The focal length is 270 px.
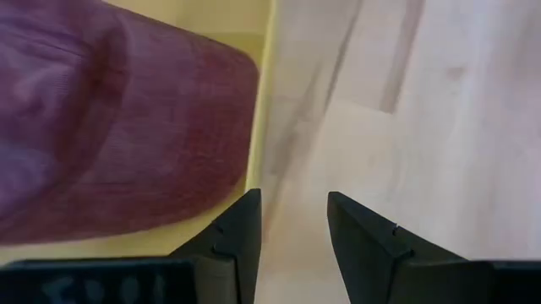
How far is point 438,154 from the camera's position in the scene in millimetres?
173

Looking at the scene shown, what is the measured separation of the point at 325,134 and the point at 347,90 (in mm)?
35

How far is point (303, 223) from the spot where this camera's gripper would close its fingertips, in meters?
0.07

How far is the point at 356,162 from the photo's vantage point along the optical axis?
176mm

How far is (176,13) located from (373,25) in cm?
15.2

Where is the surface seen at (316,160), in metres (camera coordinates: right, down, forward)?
(0.028, 0.003, 0.179)

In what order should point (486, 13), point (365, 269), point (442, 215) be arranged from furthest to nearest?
point (486, 13)
point (442, 215)
point (365, 269)

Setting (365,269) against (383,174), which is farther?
(383,174)

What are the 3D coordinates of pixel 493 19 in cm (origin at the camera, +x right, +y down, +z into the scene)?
(15.7, -9.6, 19.2)

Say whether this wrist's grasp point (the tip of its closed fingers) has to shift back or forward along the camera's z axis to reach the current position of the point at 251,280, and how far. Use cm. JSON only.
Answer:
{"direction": "back", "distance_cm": 2.6}

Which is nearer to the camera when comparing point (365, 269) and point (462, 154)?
point (365, 269)

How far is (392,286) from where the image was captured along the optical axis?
0.06 m

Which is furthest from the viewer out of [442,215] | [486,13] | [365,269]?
[486,13]

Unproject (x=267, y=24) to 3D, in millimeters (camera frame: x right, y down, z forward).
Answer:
(-4, -99, 207)

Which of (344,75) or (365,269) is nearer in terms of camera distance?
(365,269)

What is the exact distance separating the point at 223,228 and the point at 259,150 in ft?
0.37

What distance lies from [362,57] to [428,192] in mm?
101

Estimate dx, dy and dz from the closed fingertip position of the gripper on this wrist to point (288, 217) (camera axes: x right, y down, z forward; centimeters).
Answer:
(0.0, 2.0, 6.2)

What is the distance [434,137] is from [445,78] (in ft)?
0.14

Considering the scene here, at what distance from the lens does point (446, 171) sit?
6.70 inches

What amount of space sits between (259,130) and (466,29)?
16.4 cm

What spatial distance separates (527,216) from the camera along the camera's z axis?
160 millimetres

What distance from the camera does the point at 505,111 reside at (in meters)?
0.18

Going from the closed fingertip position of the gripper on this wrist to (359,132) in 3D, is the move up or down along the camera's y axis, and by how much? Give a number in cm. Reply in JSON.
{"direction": "up", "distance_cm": 3.4}

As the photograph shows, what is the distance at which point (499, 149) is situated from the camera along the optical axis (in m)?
0.17

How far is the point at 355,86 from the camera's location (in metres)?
0.19

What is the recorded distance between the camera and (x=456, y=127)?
176mm
